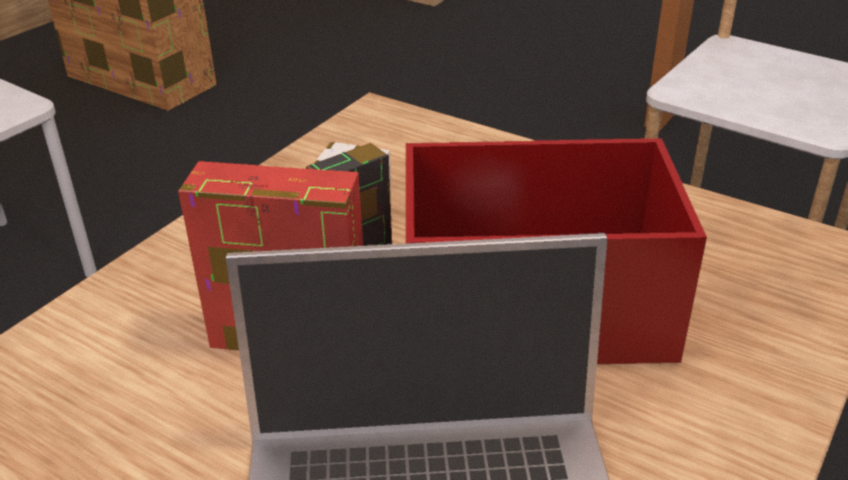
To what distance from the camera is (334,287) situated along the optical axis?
828mm

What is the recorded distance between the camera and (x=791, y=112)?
6.250 ft

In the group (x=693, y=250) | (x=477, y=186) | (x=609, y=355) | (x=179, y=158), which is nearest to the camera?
(x=693, y=250)

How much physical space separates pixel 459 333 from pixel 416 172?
27.9cm

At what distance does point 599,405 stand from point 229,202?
43.5 centimetres

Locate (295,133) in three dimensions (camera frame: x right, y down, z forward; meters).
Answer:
(-0.396, -0.328, 2.807)

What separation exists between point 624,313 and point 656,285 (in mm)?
47

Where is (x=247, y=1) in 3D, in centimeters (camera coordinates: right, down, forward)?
(-72.1, -97.4, 371.7)

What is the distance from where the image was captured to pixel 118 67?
2967 mm

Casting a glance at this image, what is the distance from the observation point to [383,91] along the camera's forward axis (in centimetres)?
303.5

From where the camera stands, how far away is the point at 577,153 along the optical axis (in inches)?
42.02

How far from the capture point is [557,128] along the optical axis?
281.2 cm

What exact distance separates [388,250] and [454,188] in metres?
0.295

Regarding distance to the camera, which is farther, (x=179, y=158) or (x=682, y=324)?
(x=179, y=158)

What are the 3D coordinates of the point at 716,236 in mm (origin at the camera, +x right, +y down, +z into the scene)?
(385, -5, 1198)

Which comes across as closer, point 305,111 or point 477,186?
point 477,186

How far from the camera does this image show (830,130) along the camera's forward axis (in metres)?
1.840

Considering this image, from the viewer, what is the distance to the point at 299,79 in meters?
3.117

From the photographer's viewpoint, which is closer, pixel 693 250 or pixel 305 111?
pixel 693 250

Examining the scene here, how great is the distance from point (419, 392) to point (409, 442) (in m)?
0.053

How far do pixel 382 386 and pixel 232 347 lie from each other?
227 mm

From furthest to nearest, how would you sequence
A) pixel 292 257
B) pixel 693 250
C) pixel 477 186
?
pixel 477 186 → pixel 693 250 → pixel 292 257

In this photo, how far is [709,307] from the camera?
1.081 metres
